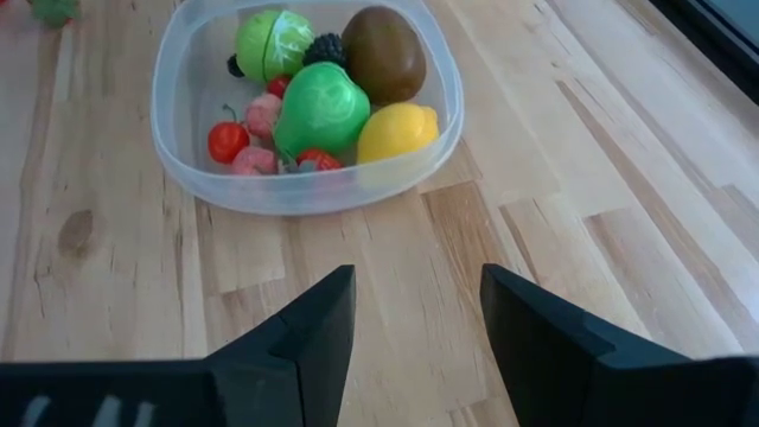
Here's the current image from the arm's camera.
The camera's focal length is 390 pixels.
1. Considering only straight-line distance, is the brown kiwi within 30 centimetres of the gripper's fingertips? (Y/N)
Y.
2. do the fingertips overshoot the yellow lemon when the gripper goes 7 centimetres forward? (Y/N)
N.
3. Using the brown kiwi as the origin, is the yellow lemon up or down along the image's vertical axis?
down
